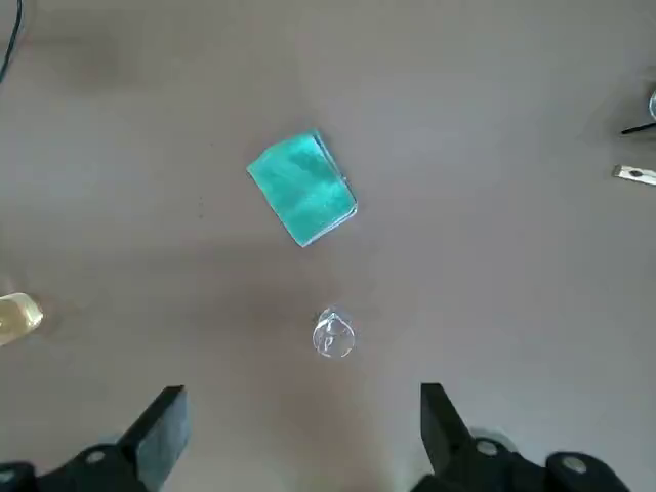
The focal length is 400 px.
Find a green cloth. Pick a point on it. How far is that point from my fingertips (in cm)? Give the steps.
Where the fingertips would meet: pixel (307, 386), depth ≈ 15.6 cm
Green cloth: pixel (297, 174), depth ≈ 58.2 cm
Ahead = object depth − fingertip depth = 58.2 − 15.6 = 42.6 cm
Right of the fingertips ≈ -3.8 cm
Down from the fingertips ≈ -16.2 cm
Total distance = √(ahead² + right² + down²) = √(42.6² + (-3.8)² + (-16.2)²) = 45.7 cm
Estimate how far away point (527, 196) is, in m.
0.59
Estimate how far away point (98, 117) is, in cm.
59.9
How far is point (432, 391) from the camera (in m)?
0.14
